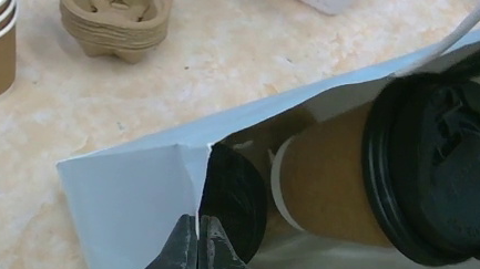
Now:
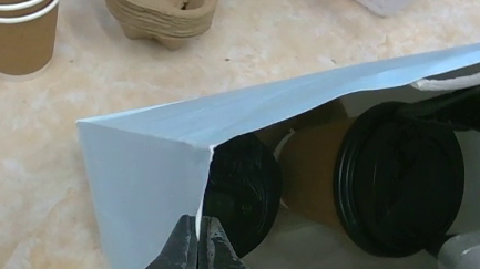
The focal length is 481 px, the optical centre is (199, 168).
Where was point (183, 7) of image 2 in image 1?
[138, 20]
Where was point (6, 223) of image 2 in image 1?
out of view
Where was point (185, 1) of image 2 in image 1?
[140, 16]
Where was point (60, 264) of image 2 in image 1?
out of view
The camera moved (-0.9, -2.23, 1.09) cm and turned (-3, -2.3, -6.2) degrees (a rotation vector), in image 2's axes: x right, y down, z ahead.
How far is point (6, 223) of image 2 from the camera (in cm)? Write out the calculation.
In image 1: out of view, so can't triangulate
Estimated depth ≈ 38.1 cm
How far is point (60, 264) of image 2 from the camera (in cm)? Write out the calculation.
In image 1: out of view, so can't triangulate
Estimated depth ≈ 37.5 cm
